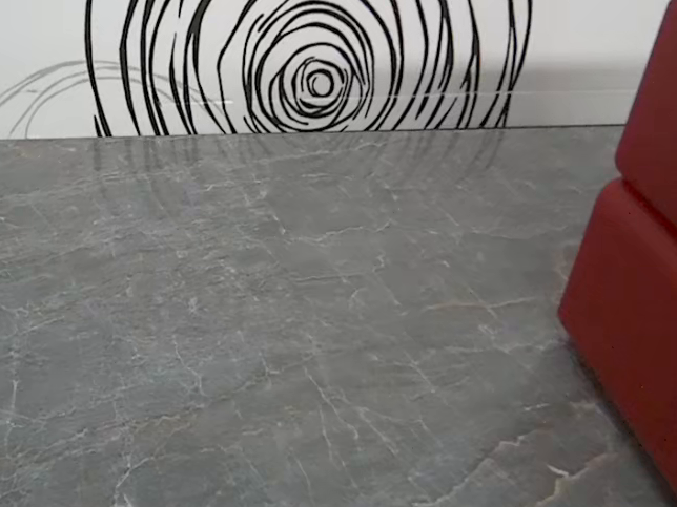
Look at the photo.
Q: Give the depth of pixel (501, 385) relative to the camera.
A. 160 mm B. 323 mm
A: B
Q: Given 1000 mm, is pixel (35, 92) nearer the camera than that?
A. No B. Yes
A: B
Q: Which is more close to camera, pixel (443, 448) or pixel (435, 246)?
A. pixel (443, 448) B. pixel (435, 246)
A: A
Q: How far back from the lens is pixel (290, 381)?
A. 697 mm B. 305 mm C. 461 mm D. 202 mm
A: B
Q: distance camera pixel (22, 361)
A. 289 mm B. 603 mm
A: A
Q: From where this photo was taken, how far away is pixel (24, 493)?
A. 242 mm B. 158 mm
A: A
